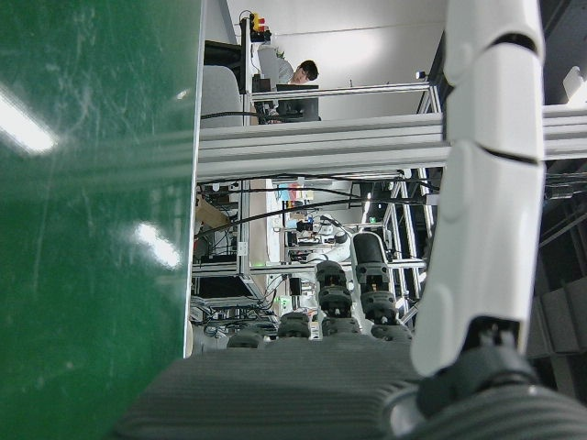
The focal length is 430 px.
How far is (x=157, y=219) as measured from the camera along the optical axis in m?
0.270

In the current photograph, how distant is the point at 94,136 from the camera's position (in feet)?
0.652

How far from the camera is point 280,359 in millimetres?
91

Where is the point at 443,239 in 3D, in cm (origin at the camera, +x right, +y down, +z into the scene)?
(2.2, 0.2, 6.2)

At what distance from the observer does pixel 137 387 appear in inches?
8.89

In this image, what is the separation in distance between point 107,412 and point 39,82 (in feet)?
0.473

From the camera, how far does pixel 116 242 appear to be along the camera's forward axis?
214mm

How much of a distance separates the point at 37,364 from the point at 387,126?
424 millimetres

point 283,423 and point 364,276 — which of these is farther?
point 364,276

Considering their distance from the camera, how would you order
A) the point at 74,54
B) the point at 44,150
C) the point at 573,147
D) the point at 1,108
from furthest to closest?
the point at 573,147, the point at 74,54, the point at 44,150, the point at 1,108

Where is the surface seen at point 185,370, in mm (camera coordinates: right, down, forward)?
(-22, 30, 86)

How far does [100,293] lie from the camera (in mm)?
194

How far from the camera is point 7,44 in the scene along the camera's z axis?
0.473 ft

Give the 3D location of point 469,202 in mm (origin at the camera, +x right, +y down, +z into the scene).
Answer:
(24, -3, 58)

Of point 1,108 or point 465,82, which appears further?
point 1,108

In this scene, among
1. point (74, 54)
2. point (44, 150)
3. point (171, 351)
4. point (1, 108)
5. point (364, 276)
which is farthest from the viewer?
point (171, 351)

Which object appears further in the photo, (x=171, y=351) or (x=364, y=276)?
(x=171, y=351)

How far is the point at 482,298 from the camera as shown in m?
0.056

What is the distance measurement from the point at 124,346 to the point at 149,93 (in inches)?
6.10

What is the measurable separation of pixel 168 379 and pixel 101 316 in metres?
0.127

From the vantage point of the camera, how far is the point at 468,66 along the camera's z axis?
0.211 feet

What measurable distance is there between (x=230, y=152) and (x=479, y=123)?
44.2 centimetres

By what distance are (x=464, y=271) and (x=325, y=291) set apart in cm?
16.2
